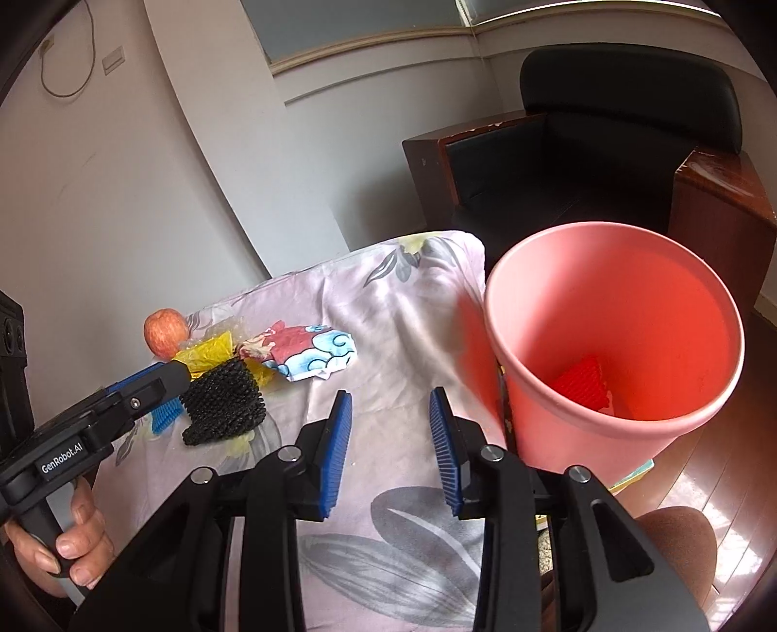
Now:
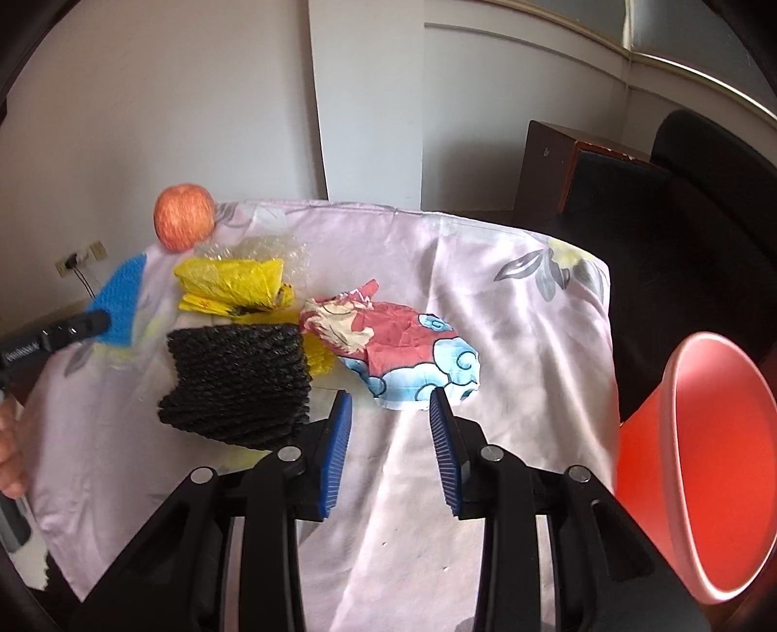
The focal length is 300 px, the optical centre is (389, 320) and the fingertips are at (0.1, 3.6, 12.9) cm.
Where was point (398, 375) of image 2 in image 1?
[293, 360]
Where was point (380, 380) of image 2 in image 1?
[284, 366]
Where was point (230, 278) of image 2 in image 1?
[204, 352]
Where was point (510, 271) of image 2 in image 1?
[374, 275]
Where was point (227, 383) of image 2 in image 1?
[215, 404]
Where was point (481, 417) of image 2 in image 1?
[361, 371]
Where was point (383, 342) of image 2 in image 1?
[280, 346]
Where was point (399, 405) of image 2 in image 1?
[300, 376]
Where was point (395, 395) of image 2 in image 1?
[295, 371]
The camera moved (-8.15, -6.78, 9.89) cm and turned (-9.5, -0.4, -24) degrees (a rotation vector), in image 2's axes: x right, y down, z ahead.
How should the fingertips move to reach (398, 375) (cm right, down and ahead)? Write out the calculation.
In image 1: (293, 360)
Lens distortion: small
With the camera's turn undone = (293, 360) rotated by (9.5, 0.4, 24) degrees = (297, 269)
Disparity in y = 269 - 375 = -106 px
Pixels from centre = 269 - 320 = -51 px
Depth = (focal length * move down - pixels from centre * move ahead) / disparity = (300 * (-6.78) - (-51) * 9.89) / (-106) = (-2034 - (-504.39)) / (-106) = -1529.61 / (-106) = 14.4 cm
Right of the camera = (x - centre x) * depth / focal length = (398 - 389) * 14.4 / 300 = 0.4 cm
Down from the camera = (y - centre y) * depth / focal length = (375 - 320) * 14.4 / 300 = 2.6 cm
From the fingertips = (right, down, depth) - fingertips = (0.4, 2.6, 14.4) - (0.1, 3.6, 12.9) = (0.3, -1.0, 1.5) cm
Would closing now pinch that exact spot? no
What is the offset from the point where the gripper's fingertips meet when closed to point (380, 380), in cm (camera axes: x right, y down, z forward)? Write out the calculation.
In image 1: (284, 366)
Lens distortion: small
With the camera's turn undone = (284, 366) rotated by (9.5, 0.4, 24) degrees = (287, 271)
Disparity in y = 271 - 380 = -109 px
Pixels from centre = 271 - 320 = -49 px
Depth = (focal length * move down - pixels from centre * move ahead) / disparity = (300 * (-6.78) - (-49) * 9.89) / (-109) = (-2034 - (-484.61)) / (-109) = -1549.39 / (-109) = 14.2 cm
Right of the camera = (x - centre x) * depth / focal length = (380 - 389) * 14.2 / 300 = -0.4 cm
Down from the camera = (y - centre y) * depth / focal length = (380 - 320) * 14.2 / 300 = 2.8 cm
From the fingertips = (right, down, depth) - fingertips = (-0.4, 2.8, 14.2) - (0.1, 3.6, 12.9) = (-0.5, -0.8, 1.3) cm
Would closing now pinch that exact spot? maybe
